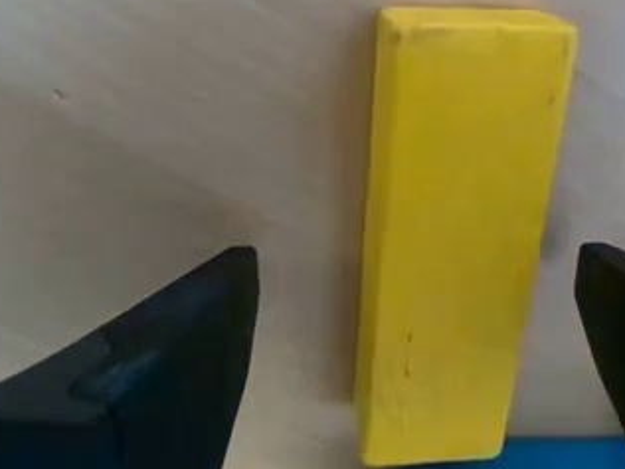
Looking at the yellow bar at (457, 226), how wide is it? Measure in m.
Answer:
About 0.027 meters
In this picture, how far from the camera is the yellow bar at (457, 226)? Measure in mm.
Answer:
About 93 millimeters
